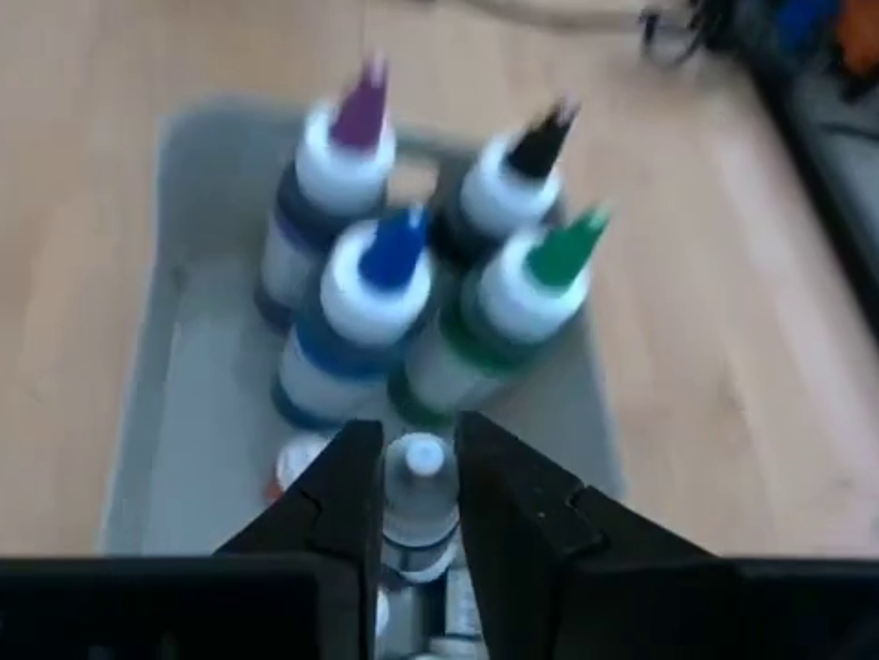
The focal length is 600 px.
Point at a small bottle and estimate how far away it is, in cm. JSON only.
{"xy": [493, 329], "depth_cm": 17.3}
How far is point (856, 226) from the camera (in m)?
0.364
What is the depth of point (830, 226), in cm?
37.4
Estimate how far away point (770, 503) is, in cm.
27.0
